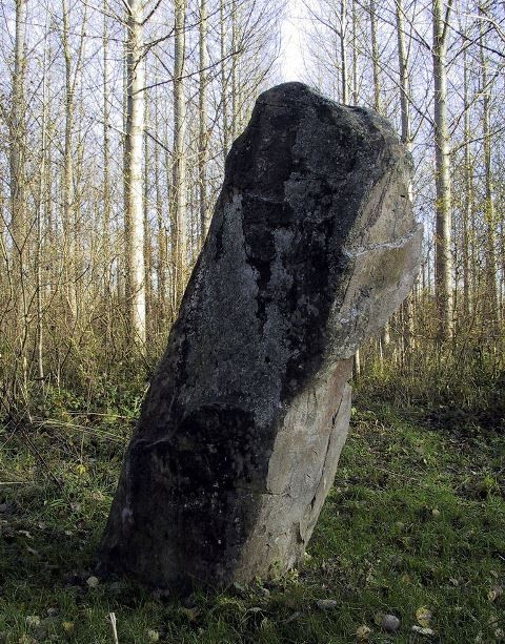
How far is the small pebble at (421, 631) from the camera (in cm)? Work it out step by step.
Edges: (411, 629), (434, 633)
Actual size ~ 11.9 cm
Apparent size = sqrt((434 - 411)**2 + (633 - 629)**2) = 23 px
Focal length ~ 580 px
Depth = focal length * actual size / apparent size = 580 * 11.9 / 23 = 300.1 cm
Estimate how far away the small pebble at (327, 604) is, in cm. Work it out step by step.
Edges: (315, 604), (337, 604)
Actual size ~ 11.6 cm
Apparent size = 337 - 315 = 22 px
Depth = focal length * actual size / apparent size = 580 * 11.6 / 22 = 305.8 cm
